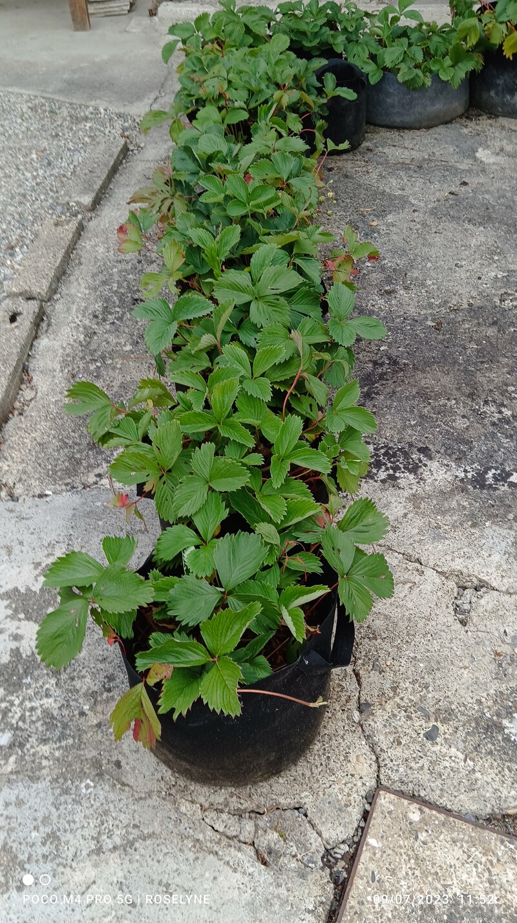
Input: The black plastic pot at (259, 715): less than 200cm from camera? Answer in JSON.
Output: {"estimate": true}
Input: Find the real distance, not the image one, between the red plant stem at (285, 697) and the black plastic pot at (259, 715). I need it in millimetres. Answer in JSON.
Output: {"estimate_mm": 40}
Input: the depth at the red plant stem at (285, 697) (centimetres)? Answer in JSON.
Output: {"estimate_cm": 119.9}
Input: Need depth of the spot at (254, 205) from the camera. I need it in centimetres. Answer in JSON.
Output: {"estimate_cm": 158.0}
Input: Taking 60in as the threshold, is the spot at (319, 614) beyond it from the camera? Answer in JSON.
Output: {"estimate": false}
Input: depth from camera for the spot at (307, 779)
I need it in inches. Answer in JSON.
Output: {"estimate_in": 53.1}
